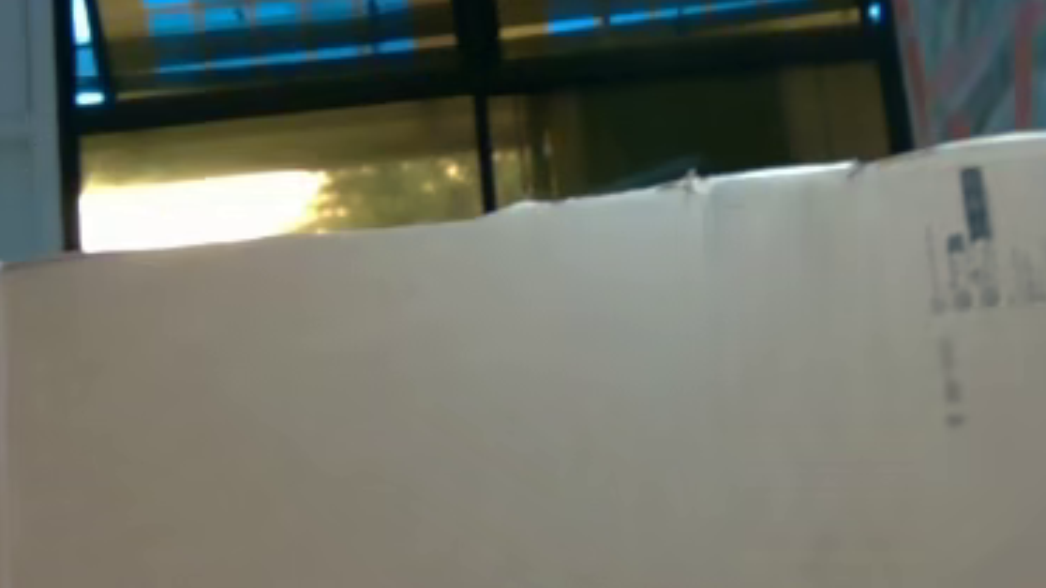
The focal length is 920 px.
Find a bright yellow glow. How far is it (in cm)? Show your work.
Location: (217, 209)
Edges: (78, 221), (316, 201)
Apparent size = √((316 - 78)² + (221 - 201)²) = 239 px
True size ≈ 70.4 cm
Distance from the camera = focal length × true size / apparent size = 920 × 70.4 / 239 = 271.0 cm
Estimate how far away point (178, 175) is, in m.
2.679
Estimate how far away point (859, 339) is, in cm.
79.4
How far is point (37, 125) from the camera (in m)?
2.574
